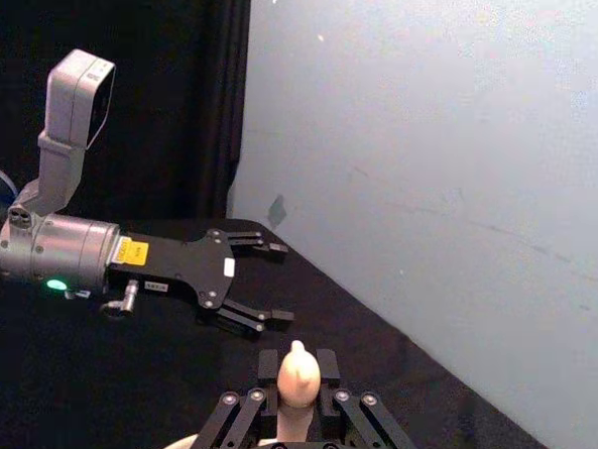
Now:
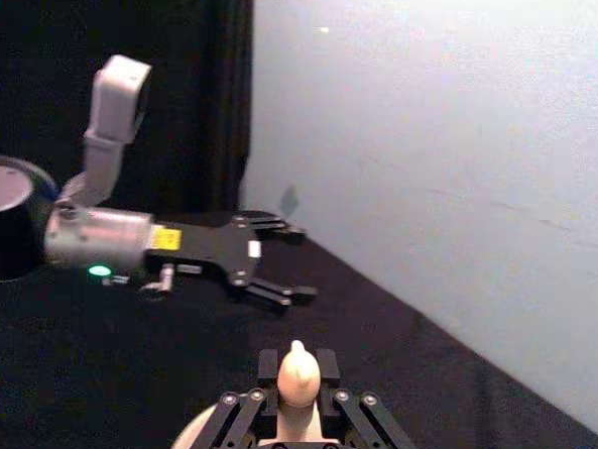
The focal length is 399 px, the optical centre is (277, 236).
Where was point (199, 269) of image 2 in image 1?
[166, 287]
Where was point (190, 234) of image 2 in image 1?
[159, 248]
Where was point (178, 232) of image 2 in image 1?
[146, 245]
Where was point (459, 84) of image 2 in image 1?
[456, 100]
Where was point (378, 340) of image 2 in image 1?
[361, 365]
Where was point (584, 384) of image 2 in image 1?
[576, 425]
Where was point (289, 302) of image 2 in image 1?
[264, 327]
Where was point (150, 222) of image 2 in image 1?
[115, 233]
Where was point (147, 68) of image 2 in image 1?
[111, 66]
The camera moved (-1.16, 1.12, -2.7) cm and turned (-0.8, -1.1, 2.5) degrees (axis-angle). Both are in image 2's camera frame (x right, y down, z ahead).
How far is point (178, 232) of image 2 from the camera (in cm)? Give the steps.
Match in image 1: (146, 245)
Lens distortion: small
With the camera's turn undone = (146, 245) rotated by (0.8, 1.1, -2.5) degrees = (155, 245)
Disparity in x = 155 - 178 = -23 px
Pixels from centre = 155 - 277 = -122 px
Depth = (focal length · move right - pixels from centre · move ahead) / disparity = (399 · (-1.16) - (-122) · (-2.7)) / (-23) = (-462.84 - 329.4) / (-23) = -792.24 / (-23) = 34.4 cm
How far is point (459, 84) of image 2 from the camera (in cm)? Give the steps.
Match in image 1: (456, 100)
Lens distortion: small
With the camera's turn undone = (456, 100) rotated by (0.8, 1.1, -2.5) degrees = (460, 85)
Disparity in x = 460 - 459 = 1 px, too small to triangulate
Depth by eye ≈ 47.6 cm
